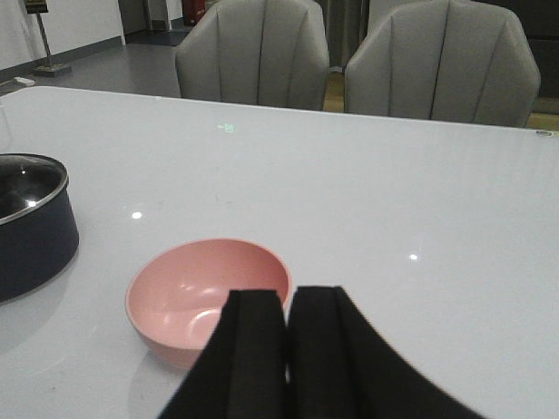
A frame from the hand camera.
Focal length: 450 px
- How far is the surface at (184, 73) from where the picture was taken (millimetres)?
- That's 1346 mm.
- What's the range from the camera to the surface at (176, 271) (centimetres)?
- Around 41.2 cm.
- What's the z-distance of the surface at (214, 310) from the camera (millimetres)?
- About 408 mm.
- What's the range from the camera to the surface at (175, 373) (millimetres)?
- Estimated at 364 mm.
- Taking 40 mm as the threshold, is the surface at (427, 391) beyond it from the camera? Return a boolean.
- True
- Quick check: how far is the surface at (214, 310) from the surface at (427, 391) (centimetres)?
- Somewhere around 35.1 cm.
